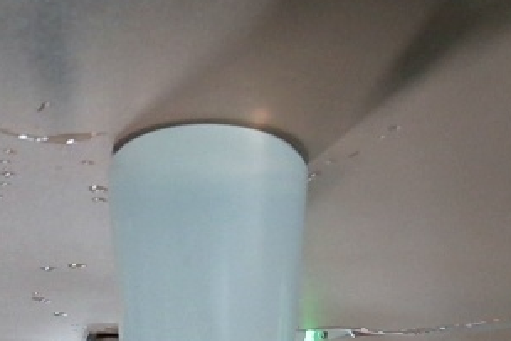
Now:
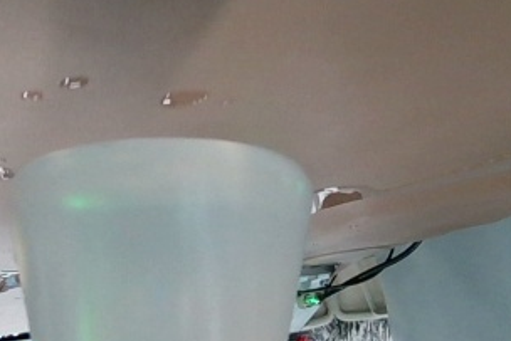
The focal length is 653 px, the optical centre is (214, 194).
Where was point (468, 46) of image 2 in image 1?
[385, 265]
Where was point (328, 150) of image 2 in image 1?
[311, 306]
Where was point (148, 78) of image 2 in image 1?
hidden
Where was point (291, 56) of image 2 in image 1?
hidden
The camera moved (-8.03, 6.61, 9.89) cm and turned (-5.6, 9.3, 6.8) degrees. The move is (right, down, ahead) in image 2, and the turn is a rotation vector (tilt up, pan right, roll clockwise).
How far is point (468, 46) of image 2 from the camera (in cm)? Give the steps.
Match in image 1: (385, 265)
Lens distortion: small
Without the rotation = (385, 265) rotated by (5.6, -9.3, -6.8) degrees = (278, 186)
Shift in x = 278 - 468 = -190 px
Pixels from centre = 278 - 214 = 64 px
Depth = (focal length * move right - pixels from centre * move ahead) / shift = (653 * (-8.03) - 64 * 9.89) / (-190) = (-5243.59 - 632.96) / (-190) = -5876.55 / (-190) = 30.9 cm
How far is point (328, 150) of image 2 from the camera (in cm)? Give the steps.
Match in image 1: (311, 306)
Lens distortion: small
Without the rotation = (311, 306) rotated by (5.6, -9.3, -6.8) degrees = (212, 235)
Shift in x = 212 - 328 = -116 px
Pixels from centre = 212 - 214 = -2 px
Depth = (focal length * move right - pixels from centre * move ahead) / shift = (653 * (-8.03) - (-2) * 9.89) / (-116) = (-5243.59 - (-19.78)) / (-116) = -5223.81 / (-116) = 45.0 cm
